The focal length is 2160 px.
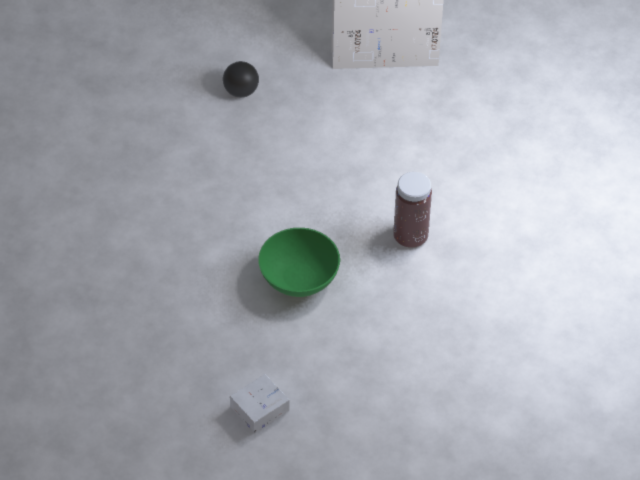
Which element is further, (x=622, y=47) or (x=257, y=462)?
(x=622, y=47)

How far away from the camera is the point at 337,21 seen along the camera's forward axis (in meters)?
3.908

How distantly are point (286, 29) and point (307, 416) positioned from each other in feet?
2.880

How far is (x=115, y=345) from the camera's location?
360.6cm

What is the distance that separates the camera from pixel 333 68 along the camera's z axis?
4.004m

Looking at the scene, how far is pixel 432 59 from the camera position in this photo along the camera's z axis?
3999 millimetres

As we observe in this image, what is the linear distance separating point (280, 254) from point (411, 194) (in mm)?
256

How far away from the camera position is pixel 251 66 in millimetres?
3927

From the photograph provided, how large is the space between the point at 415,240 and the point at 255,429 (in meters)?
0.467

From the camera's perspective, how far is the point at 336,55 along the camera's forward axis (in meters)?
3.977

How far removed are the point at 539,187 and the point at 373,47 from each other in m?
0.413

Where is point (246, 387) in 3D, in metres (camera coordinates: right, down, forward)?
(-0.120, 0.240, 3.517)

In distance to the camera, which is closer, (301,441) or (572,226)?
(301,441)

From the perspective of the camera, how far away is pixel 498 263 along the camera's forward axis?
372.3cm

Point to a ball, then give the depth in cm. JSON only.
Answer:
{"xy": [240, 79], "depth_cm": 390.8}

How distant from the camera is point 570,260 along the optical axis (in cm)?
372.9

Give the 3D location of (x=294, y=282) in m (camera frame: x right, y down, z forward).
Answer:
(-0.044, 0.073, 3.688)

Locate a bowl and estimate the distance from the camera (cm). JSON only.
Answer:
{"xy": [299, 261], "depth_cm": 371.5}

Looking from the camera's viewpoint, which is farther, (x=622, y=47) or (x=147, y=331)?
(x=622, y=47)
